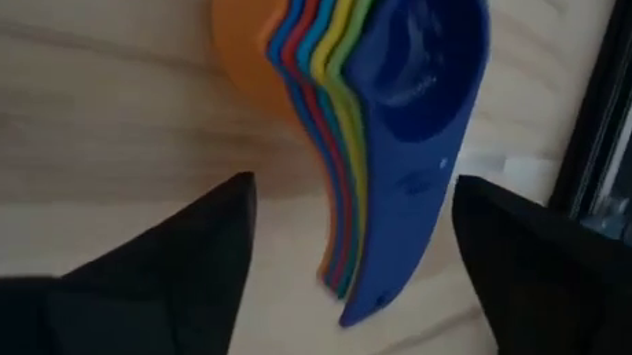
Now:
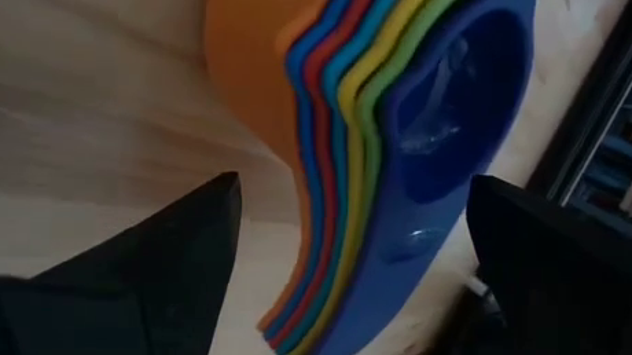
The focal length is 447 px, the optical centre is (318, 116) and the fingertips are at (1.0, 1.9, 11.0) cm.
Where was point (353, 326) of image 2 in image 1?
[387, 261]
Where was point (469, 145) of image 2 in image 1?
[450, 89]
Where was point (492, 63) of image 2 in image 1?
[453, 16]
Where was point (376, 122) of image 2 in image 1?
[347, 87]
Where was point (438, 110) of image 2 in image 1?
[420, 65]
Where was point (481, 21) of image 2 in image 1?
out of view
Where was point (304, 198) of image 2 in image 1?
[320, 163]
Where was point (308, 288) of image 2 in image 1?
[343, 236]
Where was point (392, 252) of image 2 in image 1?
[400, 191]
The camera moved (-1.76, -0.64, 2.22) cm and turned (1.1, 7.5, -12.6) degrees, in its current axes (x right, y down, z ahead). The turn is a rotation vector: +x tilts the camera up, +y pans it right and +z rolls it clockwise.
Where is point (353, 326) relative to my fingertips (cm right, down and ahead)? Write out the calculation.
In image 1: (387, 261)
Lens distortion: small
Without the rotation = (387, 261) rotated by (-1.1, -7.5, 12.6) degrees = (295, 275)
Shift in x = 295 − 353 = -58 px
Pixels from centre = 295 − 318 = -23 px
Depth = (focal length × move right − pixels from centre × move ahead) ÷ shift = (447 × (-1.76) − (-23) × 2.22) ÷ (-58) = (-786.72 − (-51.06)) ÷ (-58) = -735.66 ÷ (-58) = 12.7 cm
Right of the camera = (x − centre x) × depth ÷ focal length = (353 − 318) × 12.7 ÷ 447 = 1.0 cm
Down from the camera = (y − centre y) × depth ÷ focal length = (326 − 116) × 12.7 ÷ 447 = 6.0 cm
Offset = (right, down, depth) − fingertips = (1.0, 6.0, 12.7) − (1.0, 1.9, 11.0) = (0.0, 4.1, 1.7) cm
Between the fingers? no
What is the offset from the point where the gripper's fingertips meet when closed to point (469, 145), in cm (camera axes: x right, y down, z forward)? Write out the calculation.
In image 1: (450, 89)
Lens distortion: small
Without the rotation = (450, 89) rotated by (-1.1, -7.5, 12.6) degrees = (390, 120)
Shift in x = 390 − 469 = -79 px
Pixels from centre = 390 − 318 = 72 px
Depth = (focal length × move right − pixels from centre × move ahead) ÷ shift = (447 × (-1.76) − 72 × 2.22) ÷ (-79) = (-786.72 − 159.84) ÷ (-79) = -946.56 ÷ (-79) = 12.0 cm
Right of the camera = (x − centre x) × depth ÷ focal length = (469 − 318) × 12.0 ÷ 447 = 4.1 cm
Down from the camera = (y − centre y) × depth ÷ focal length = (145 − 116) × 12.0 ÷ 447 = 0.8 cm
Offset = (right, down, depth) − fingertips = (4.1, 0.8, 12.0) − (1.0, 1.9, 11.0) = (3.1, -1.1, 1.0) cm
Between the fingers? maybe
